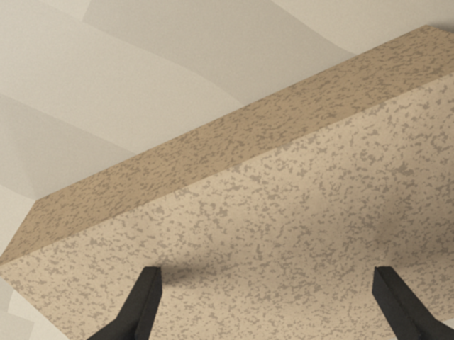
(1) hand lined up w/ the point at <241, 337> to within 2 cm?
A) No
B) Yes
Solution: A
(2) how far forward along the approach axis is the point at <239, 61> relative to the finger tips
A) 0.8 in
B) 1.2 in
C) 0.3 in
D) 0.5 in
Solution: B
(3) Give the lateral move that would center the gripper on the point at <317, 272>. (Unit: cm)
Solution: 1.9 cm to the right.
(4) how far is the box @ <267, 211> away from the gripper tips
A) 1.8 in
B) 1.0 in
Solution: B
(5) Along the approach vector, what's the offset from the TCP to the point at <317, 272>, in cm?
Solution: 0.7 cm.
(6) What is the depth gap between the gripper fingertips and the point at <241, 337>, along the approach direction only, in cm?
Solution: 1.3 cm.
